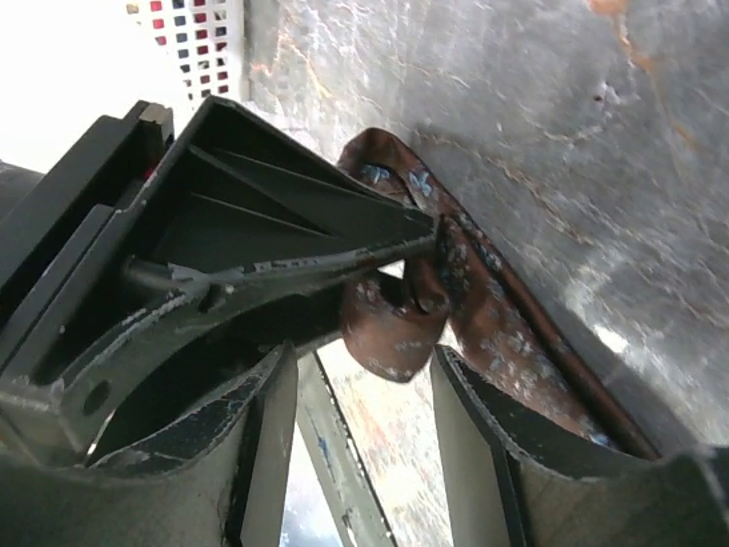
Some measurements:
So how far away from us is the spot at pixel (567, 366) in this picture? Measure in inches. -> It's 5.7 in away.
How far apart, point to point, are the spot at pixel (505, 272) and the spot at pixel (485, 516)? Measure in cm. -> ~9.3 cm
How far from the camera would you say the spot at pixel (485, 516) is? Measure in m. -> The spot at pixel (485, 516) sits about 0.080 m away.
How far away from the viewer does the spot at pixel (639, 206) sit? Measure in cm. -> I'd estimate 11.8 cm.
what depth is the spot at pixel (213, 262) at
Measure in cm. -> 13.6 cm, roughly.
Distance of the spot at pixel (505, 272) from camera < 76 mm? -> no
